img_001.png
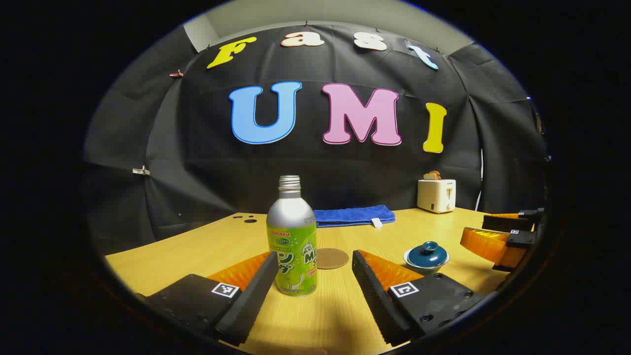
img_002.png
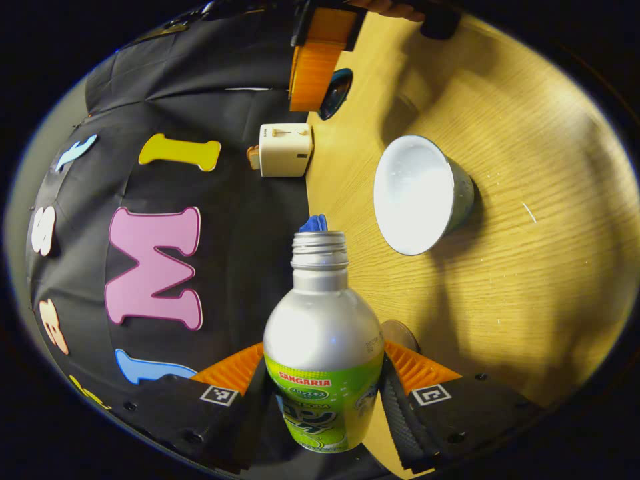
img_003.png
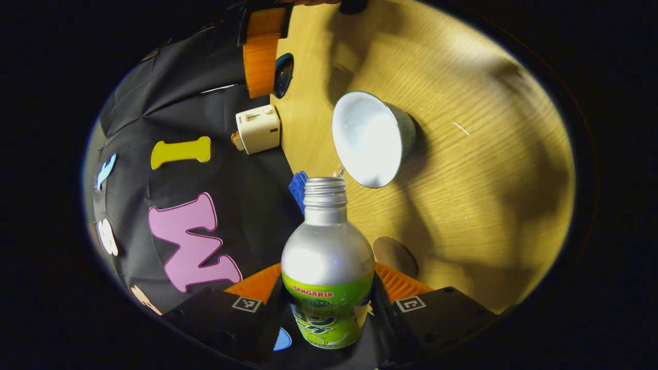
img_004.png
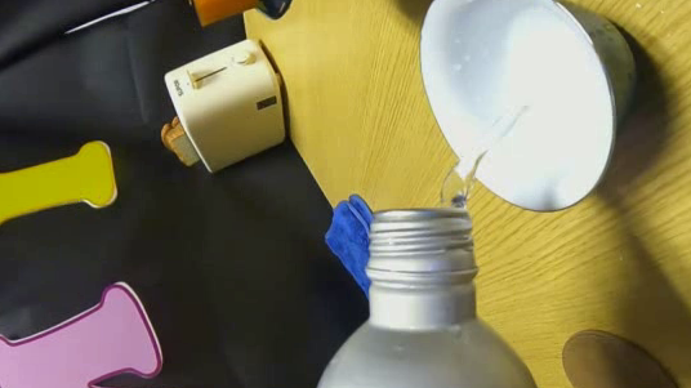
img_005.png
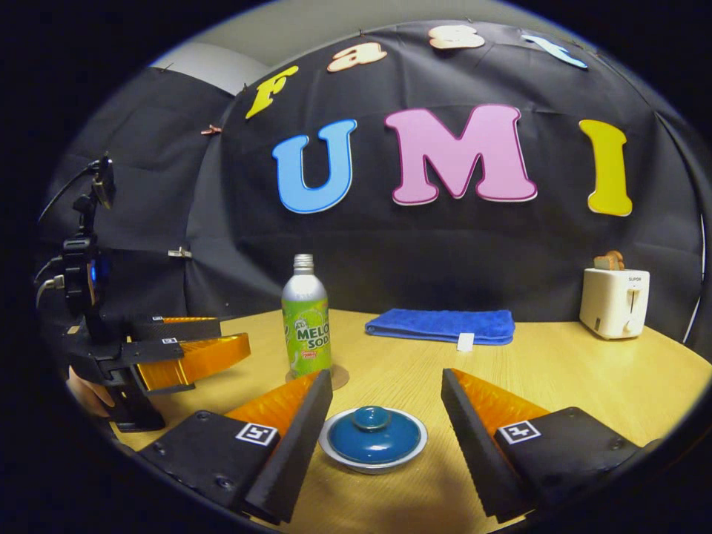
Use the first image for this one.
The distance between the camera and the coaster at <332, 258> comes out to 28 cm.
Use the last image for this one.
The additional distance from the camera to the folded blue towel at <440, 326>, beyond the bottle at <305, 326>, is 23 cm.
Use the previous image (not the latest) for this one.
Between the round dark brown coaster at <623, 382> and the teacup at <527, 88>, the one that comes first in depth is the teacup.
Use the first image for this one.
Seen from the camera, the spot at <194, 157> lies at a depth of 53 cm.
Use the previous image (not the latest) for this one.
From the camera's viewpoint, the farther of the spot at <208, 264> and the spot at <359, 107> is the spot at <208, 264>.
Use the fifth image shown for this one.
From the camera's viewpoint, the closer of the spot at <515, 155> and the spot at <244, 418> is the spot at <244, 418>.
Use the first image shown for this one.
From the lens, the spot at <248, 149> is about 55 cm away.
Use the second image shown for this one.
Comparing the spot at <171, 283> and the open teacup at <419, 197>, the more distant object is the spot at <171, 283>.
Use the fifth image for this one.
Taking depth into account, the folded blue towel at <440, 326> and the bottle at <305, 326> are 36 cm apart.
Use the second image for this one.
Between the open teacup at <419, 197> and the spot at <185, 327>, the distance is 51 cm.
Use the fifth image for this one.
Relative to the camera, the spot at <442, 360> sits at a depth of 38 cm.
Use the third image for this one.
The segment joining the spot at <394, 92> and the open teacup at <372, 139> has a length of 6 cm.
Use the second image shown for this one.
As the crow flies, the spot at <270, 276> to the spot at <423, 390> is 49 cm.
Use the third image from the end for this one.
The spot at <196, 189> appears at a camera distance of 42 cm.
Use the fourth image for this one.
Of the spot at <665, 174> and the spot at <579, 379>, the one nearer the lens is the spot at <665, 174>.
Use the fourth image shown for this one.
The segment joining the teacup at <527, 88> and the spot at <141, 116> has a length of 69 cm.
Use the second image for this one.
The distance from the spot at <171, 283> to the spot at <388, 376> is 49 cm.
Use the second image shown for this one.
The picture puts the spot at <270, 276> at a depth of 52 cm.
